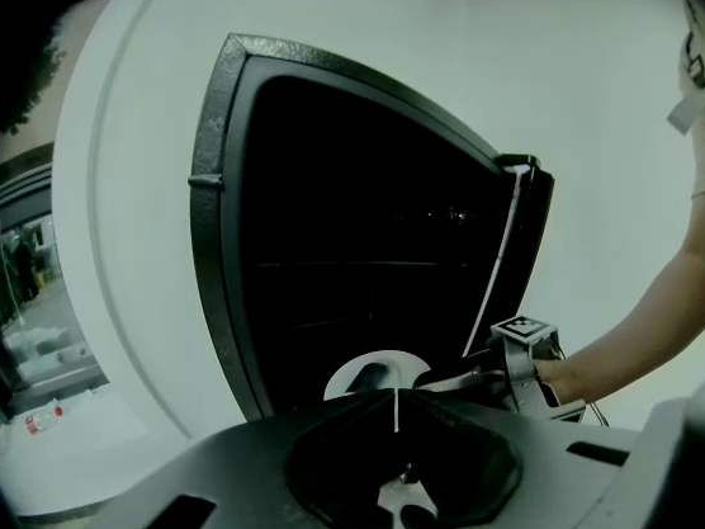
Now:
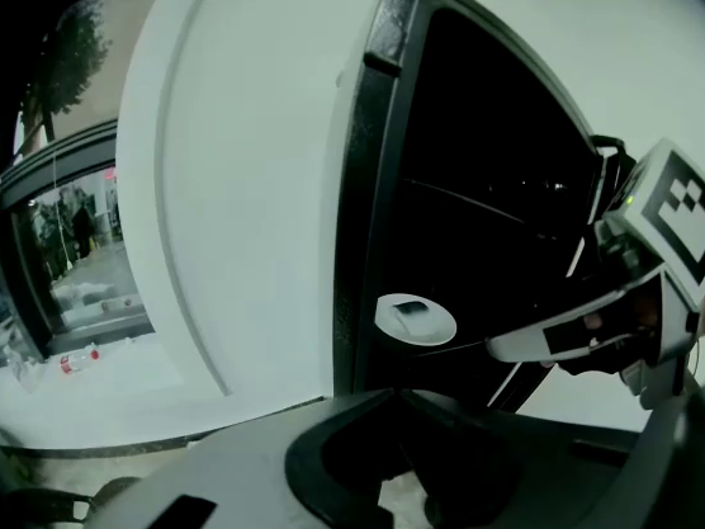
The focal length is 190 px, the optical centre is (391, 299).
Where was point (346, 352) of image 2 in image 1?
[254, 411]
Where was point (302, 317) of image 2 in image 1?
hidden
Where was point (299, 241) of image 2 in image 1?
hidden
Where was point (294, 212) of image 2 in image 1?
hidden
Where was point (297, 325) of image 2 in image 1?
hidden
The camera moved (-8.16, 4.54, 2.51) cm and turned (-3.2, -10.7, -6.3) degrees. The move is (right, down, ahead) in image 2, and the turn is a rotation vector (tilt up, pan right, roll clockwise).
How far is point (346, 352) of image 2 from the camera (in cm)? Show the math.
Same point in image 1: (254, 411)
Lens distortion: too large to triangulate
Depth ≈ 16.0 cm
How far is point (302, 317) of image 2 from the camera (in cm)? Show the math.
Same point in image 1: hidden, so can't triangulate
Depth ≈ 48.4 cm
